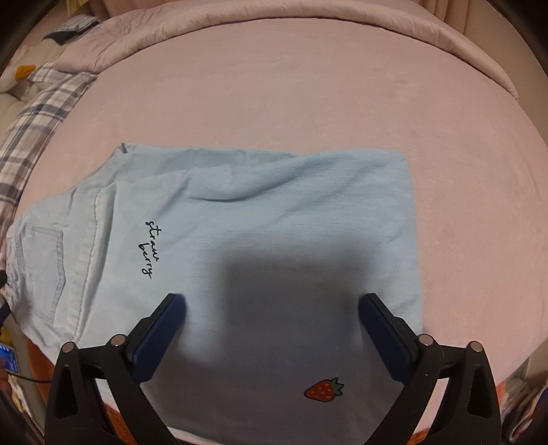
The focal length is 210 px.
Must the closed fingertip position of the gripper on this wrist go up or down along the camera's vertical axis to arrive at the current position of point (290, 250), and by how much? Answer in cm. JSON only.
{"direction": "up", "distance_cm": 2.7}

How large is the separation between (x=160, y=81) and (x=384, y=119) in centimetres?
28.9

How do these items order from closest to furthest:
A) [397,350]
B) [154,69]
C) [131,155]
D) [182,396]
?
[397,350] → [182,396] → [131,155] → [154,69]

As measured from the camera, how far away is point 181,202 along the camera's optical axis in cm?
11.7

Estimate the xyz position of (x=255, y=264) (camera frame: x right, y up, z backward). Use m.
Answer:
(-0.009, -0.016, -0.105)

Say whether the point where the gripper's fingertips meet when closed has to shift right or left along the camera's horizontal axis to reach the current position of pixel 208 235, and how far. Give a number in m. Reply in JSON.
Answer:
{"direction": "left", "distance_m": 0.036}

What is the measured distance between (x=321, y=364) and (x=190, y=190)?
118 millimetres

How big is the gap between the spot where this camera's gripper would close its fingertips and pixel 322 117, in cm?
13.2

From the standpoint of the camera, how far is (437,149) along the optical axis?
0.127 m

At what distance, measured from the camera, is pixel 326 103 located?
0.499ft

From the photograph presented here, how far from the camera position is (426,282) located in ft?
0.314

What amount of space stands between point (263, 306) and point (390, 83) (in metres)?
0.252

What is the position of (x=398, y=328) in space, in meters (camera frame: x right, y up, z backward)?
(0.052, -0.040, -0.069)

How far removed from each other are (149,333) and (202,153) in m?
0.109

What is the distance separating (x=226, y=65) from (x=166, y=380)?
0.315m

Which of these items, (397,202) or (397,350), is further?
(397,202)

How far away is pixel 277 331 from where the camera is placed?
93 mm

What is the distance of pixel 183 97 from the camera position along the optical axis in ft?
0.592

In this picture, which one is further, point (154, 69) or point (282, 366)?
point (154, 69)

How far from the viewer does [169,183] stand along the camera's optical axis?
4.62 inches

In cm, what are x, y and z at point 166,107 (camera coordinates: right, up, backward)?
(-11.3, 13.2, -17.7)

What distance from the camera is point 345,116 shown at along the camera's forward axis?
0.144 m

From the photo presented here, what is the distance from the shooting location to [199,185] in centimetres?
11.6

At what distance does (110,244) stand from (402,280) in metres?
0.184

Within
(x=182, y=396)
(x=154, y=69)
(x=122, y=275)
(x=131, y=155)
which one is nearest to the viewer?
(x=182, y=396)

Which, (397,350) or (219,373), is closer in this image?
(397,350)

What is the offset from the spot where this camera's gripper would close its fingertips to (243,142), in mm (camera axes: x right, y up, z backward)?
(-22, 100, -12)
